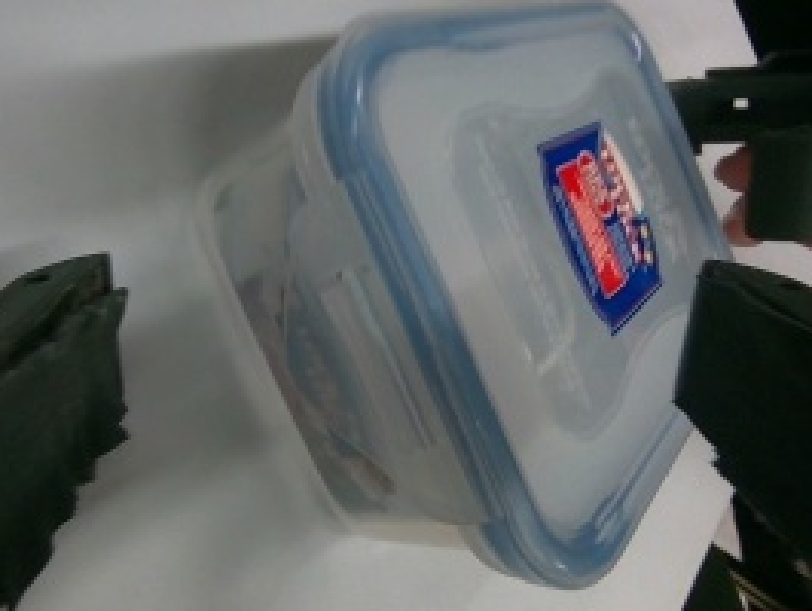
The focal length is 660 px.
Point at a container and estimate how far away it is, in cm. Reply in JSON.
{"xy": [465, 230], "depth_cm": 9.9}
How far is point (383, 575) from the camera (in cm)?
13.7
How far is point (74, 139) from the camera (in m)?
0.12
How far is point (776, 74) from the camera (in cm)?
20.5
